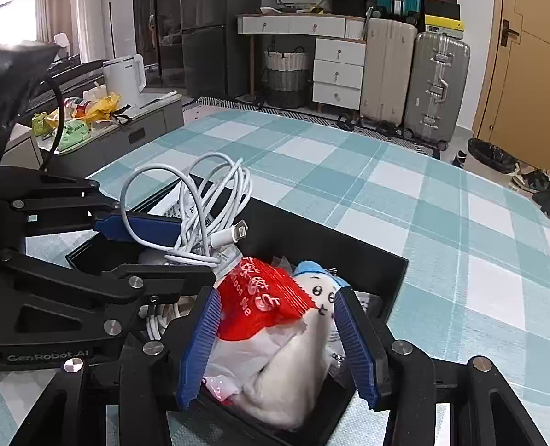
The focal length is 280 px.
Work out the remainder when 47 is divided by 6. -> 5
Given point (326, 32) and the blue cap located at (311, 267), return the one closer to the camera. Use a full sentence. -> Of the blue cap located at (311, 267) and point (326, 32), the one nearer the lens is the blue cap located at (311, 267).
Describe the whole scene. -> A black gripper with blue finger pads reaches over an open black box holding a white cable and some red and white items. The box sits on a table with a blue, white and grey checked cloth. Behind it are suitcases, white drawers, a waste basket and a wooden door.
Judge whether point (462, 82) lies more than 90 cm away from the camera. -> yes
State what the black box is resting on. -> The black box is on a table covered with a checked cloth.
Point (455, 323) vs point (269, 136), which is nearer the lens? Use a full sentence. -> Of point (455, 323) and point (269, 136), the camera is closer to point (455, 323).
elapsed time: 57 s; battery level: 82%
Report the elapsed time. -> 57 seconds
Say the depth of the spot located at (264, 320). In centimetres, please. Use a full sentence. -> The camera's distance to the spot located at (264, 320) comes out to 10.3 cm.
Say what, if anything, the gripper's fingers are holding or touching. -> Nothing clearly; they're open over the box
